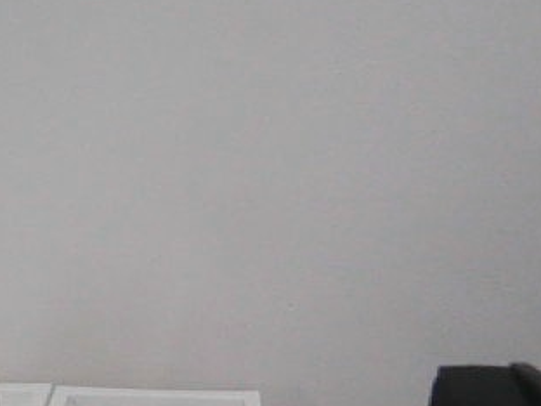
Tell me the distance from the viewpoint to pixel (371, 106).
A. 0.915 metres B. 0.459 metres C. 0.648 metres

C. 0.648 metres

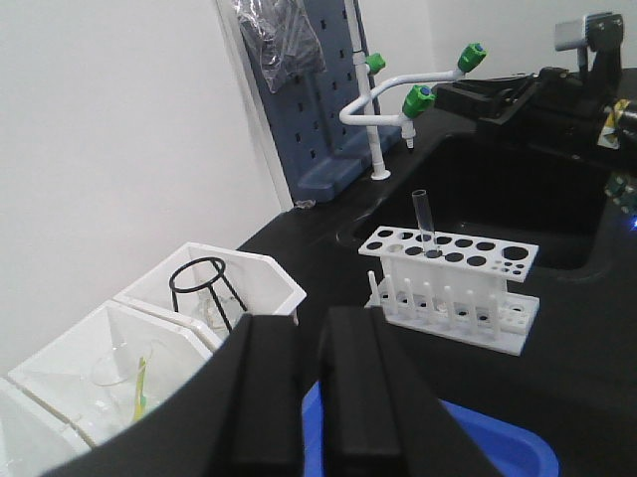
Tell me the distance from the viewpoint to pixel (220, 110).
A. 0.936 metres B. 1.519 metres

A. 0.936 metres

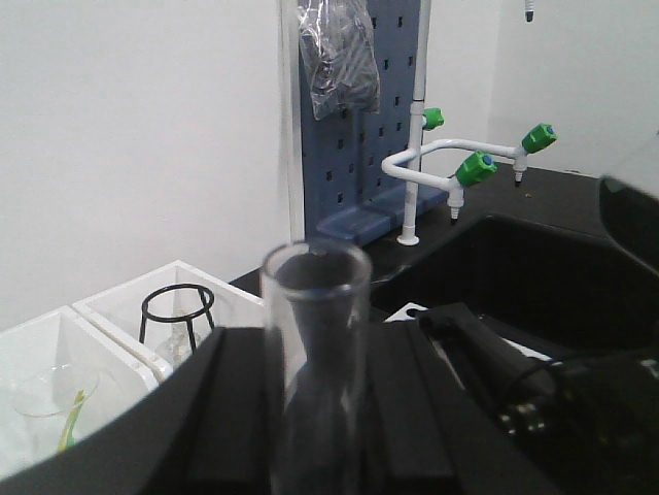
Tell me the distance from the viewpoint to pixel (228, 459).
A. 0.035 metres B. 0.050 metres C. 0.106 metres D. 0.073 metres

D. 0.073 metres

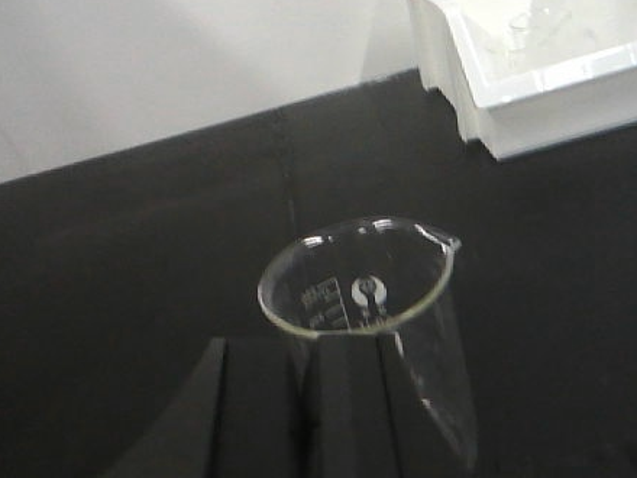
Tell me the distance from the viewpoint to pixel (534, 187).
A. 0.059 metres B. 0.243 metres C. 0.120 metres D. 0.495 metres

D. 0.495 metres

